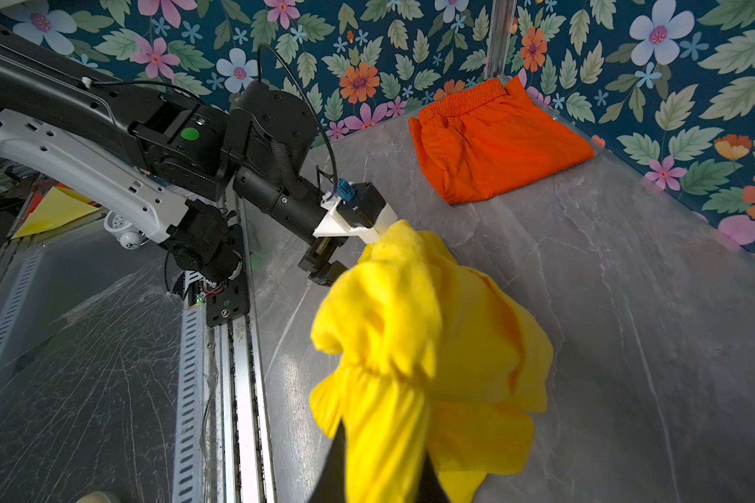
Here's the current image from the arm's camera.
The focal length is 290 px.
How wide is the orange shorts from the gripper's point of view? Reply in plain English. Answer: For the orange shorts, the width is 28.2 cm.
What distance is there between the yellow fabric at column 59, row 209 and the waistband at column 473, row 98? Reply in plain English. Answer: A straight line from the yellow fabric at column 59, row 209 to the waistband at column 473, row 98 would be 100.9 cm long.
